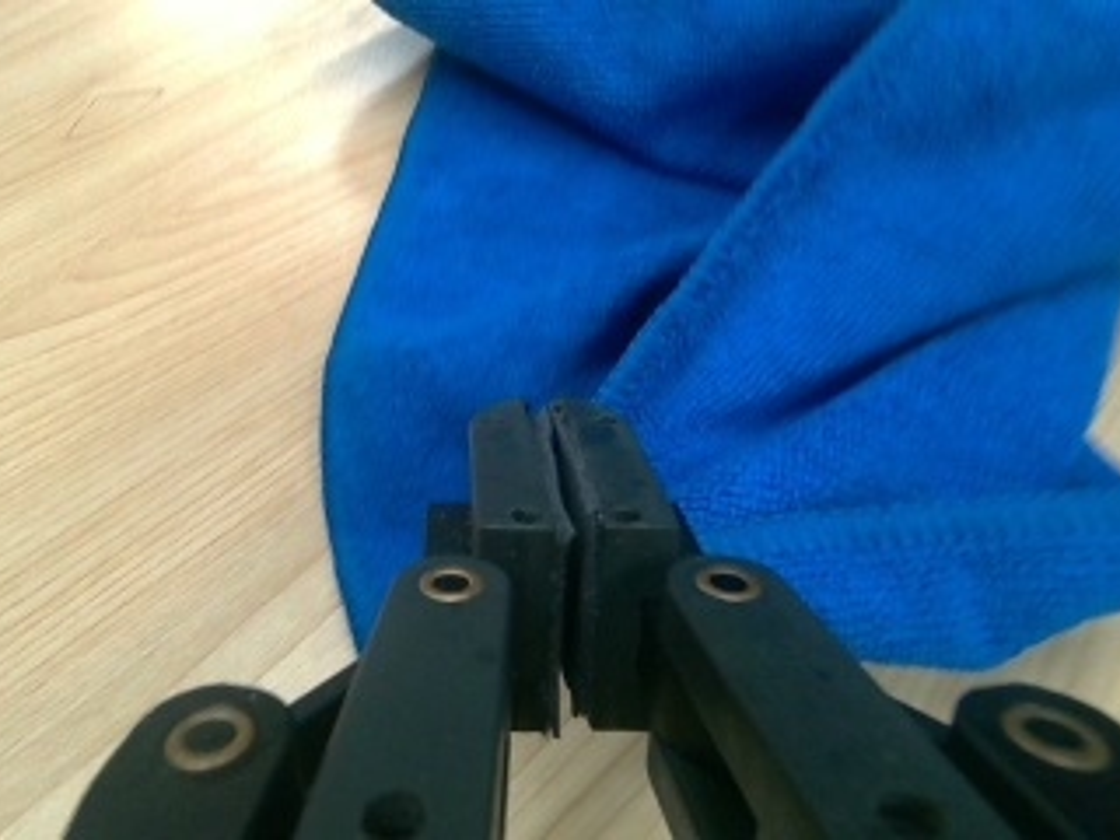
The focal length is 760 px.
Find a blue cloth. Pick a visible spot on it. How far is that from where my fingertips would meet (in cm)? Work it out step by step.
Where the fingertips would meet: pixel (528, 470), depth: about 11.4 cm
Blue cloth: pixel (617, 208), depth: about 19.3 cm
Forward = object depth - fingertip depth = 19.3 - 11.4 = 7.9 cm
Right of the fingertips: about 3.0 cm
Down from the fingertips: about -6.1 cm
Total distance = sqrt(forward^2 + right^2 + down^2) = sqrt(7.9^2 + 3.0^2 + (-6.1)^2) = 10.4 cm
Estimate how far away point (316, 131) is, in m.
0.216
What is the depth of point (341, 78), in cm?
22.8
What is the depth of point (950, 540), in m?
0.108
